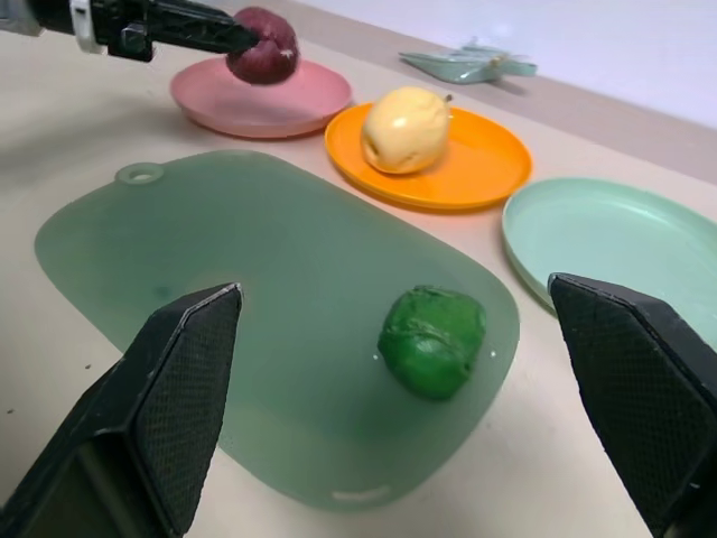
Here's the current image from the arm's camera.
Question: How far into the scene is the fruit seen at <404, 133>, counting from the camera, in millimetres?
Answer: 365 millimetres

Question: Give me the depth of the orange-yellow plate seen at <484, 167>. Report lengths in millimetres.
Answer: 420 millimetres

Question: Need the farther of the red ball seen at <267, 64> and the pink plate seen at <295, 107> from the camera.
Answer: The pink plate

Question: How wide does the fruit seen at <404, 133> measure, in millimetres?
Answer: 72 millimetres

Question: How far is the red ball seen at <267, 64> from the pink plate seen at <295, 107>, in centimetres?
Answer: 14 centimetres

